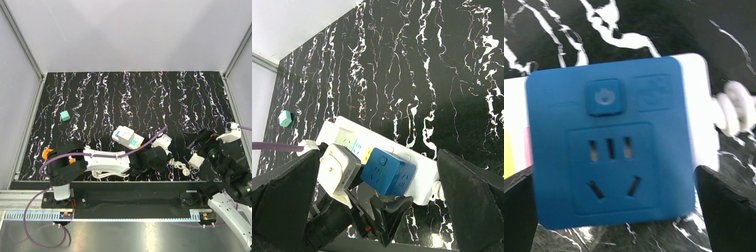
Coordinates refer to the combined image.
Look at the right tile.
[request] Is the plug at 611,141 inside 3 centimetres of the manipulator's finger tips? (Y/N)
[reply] N.
